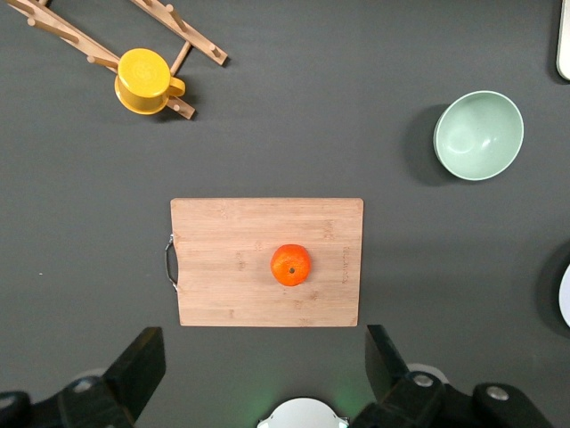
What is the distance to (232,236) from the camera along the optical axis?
60.6 centimetres

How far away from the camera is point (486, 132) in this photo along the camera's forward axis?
22.13 inches

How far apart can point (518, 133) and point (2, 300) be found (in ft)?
3.11

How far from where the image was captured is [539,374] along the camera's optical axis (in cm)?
67.3

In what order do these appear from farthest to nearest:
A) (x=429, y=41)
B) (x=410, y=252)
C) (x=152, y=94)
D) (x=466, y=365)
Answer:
(x=466, y=365), (x=410, y=252), (x=429, y=41), (x=152, y=94)

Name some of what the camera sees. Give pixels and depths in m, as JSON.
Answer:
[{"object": "orange", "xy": [291, 265], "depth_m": 0.556}]

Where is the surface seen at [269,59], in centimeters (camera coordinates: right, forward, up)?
(-3.0, 55.5, 25.6)

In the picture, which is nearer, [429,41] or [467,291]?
[429,41]

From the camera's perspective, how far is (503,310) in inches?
25.42

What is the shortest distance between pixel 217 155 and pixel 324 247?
9.57 inches

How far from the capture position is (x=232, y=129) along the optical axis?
1.900 ft

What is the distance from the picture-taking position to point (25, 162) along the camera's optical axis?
23.26 inches

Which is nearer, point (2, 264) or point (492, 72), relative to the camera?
point (492, 72)

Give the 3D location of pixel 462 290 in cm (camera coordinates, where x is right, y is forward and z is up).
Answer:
(32.5, 63.7, -13.4)

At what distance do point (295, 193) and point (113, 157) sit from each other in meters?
0.32

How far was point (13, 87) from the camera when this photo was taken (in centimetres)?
56.5

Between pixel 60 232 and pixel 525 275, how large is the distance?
0.85m

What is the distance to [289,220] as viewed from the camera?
59.8 cm
